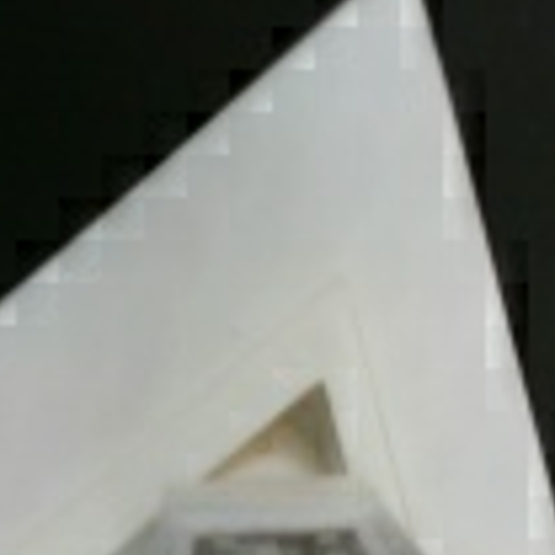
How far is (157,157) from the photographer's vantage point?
0.500 feet

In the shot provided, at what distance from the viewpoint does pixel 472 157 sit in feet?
0.507

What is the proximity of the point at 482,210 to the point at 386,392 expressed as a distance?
0.038 m

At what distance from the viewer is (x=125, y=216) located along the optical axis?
4.93 inches

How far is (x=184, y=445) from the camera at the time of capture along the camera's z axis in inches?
5.04

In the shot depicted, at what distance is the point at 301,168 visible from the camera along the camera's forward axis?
0.413 feet

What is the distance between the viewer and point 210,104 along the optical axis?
0.499 ft

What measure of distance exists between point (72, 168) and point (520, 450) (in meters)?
0.082

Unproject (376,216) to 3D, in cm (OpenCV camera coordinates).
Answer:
(1.5, -0.5, 12.7)

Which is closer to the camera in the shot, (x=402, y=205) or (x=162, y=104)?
(x=402, y=205)

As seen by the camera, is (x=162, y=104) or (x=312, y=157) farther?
(x=162, y=104)

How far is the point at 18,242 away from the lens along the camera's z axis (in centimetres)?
15.3

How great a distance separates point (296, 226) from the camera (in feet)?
0.414

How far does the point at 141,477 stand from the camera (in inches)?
5.03

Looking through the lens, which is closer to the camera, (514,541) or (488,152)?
(514,541)

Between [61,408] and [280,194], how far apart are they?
3.8 centimetres

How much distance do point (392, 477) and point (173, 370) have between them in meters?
0.035

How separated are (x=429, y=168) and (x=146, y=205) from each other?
42 millimetres

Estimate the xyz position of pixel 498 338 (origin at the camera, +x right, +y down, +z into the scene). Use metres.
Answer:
(0.033, 0.005, 0.129)

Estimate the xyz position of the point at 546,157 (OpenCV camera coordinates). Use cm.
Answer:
(4.9, -1.2, 15.5)

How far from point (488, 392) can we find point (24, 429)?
7.1 cm
